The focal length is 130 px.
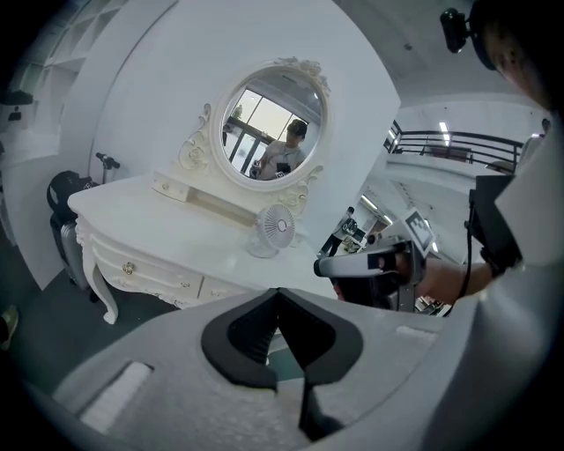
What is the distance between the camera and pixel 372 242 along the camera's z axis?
0.690ft

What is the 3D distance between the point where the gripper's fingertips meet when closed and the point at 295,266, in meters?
0.41

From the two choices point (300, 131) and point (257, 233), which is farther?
point (300, 131)

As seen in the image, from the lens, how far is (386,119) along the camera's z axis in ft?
2.05

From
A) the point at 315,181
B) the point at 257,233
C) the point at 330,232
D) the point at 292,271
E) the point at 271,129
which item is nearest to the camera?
the point at 257,233

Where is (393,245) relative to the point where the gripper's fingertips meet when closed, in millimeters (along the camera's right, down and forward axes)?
(150, -24, 43)

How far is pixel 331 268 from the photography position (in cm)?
16.0

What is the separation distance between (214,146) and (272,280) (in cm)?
58.3

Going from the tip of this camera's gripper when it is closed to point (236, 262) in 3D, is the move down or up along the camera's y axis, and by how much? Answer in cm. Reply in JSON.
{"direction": "down", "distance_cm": 5.5}

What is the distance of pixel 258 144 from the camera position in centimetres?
58.7

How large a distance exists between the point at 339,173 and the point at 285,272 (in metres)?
0.62

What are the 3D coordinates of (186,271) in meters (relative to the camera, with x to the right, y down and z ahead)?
(-0.231, 0.117, 0.275)

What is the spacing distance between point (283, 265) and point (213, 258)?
9.45 inches

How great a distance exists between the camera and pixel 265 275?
1.224 feet

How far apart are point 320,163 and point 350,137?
0.866ft

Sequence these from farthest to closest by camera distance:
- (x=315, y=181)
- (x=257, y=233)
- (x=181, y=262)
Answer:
(x=315, y=181) → (x=257, y=233) → (x=181, y=262)

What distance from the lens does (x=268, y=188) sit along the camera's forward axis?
0.62 metres

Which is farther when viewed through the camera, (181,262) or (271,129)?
(271,129)

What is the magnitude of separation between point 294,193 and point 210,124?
1.669ft

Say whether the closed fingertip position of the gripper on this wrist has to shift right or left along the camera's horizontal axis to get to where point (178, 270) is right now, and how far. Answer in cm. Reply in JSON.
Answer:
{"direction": "left", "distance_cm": 26.2}

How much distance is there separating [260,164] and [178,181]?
1.229ft

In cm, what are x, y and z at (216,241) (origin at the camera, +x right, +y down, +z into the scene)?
(-20.2, 5.5, 38.9)

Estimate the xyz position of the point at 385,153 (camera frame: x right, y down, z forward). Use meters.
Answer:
(2.456, -1.663, 2.440)

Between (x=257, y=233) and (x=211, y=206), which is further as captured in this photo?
(x=211, y=206)

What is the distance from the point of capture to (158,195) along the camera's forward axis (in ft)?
1.34

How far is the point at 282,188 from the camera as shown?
64.0 centimetres

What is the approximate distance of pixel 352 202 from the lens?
82.7 centimetres
